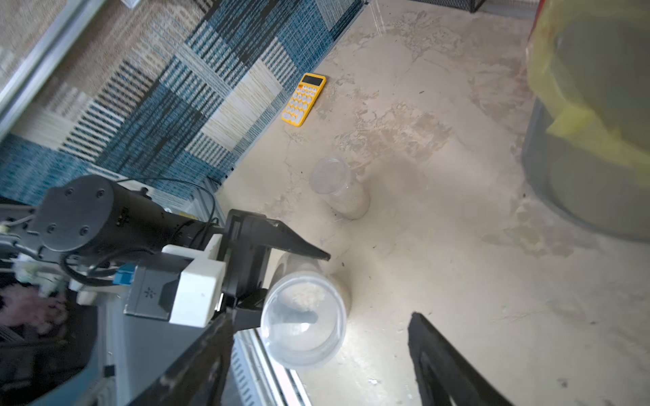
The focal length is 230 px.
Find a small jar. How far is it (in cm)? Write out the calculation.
Position in the image: (335, 183)
Endpoints: (327, 202), (354, 174)
Size in the image = sqrt((354 - 327)^2 + (202 - 174)^2) = 39 px
Actual size: about 5.8 cm
Distance = focal length * actual size / size in the image = 230 * 5.8 / 39 = 34.2 cm
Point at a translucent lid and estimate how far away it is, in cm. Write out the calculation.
Position in the image: (303, 313)
Endpoints: (261, 320), (346, 320)
Size in the image = 346 - 261 = 85 px
Actual size: about 5.3 cm
Distance = focal length * actual size / size in the image = 230 * 5.3 / 85 = 14.3 cm
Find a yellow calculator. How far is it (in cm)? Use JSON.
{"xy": [312, 82], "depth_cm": 61.1}
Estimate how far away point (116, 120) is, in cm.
53.6
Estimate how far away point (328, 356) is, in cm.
14.0
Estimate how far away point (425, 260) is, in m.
0.36
